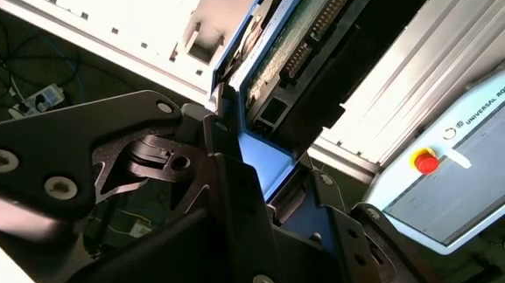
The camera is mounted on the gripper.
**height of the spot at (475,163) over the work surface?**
1.3 inches.

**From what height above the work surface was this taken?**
17.9 inches.

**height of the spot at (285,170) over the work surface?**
13.5 inches.

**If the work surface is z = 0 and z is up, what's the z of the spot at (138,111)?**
14.2 inches.

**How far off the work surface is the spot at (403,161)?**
1.3 inches.

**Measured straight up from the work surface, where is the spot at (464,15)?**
0.0 inches.

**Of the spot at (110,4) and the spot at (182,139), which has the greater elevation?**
The spot at (182,139).

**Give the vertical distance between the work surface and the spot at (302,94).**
13.1 inches.

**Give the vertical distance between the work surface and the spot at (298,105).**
13.2 inches.

